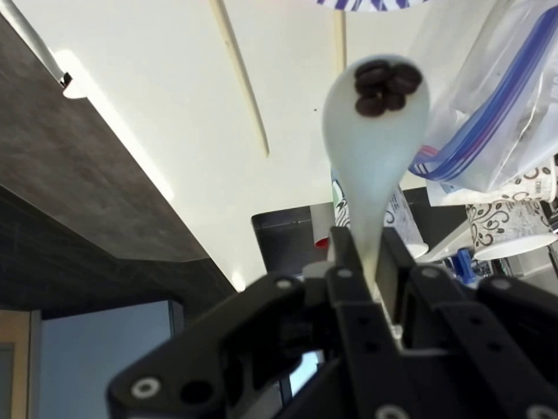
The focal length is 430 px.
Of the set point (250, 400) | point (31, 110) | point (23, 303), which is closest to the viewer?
point (250, 400)

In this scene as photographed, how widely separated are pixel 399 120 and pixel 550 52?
6.58 inches

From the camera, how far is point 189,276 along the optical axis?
4.674 m

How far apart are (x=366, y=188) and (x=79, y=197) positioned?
2539 millimetres

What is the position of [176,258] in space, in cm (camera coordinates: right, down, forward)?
(-95.1, 45.6, 396.9)

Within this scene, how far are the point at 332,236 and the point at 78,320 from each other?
570.7cm

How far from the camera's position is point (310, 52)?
29.1 cm

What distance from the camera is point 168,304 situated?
5369 millimetres

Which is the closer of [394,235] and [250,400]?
[250,400]

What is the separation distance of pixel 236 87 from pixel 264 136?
0.079 metres

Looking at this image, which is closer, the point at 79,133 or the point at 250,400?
the point at 250,400

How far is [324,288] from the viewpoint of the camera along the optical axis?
0.126 metres

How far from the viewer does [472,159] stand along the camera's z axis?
1.037 feet

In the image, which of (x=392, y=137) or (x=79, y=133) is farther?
(x=79, y=133)

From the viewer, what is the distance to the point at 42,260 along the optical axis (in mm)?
3376

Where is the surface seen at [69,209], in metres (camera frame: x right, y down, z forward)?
(-1.243, -0.002, 2.552)

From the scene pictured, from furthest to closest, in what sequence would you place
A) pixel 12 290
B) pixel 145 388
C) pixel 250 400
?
1. pixel 12 290
2. pixel 250 400
3. pixel 145 388

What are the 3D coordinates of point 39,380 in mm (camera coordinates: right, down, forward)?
(-2712, 1945, 4875)

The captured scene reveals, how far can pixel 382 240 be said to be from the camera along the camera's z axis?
157 millimetres

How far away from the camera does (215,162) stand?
0.415m

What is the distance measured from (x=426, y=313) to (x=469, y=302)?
0.037 feet

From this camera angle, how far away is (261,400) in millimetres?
111

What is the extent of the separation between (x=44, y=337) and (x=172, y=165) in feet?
18.263
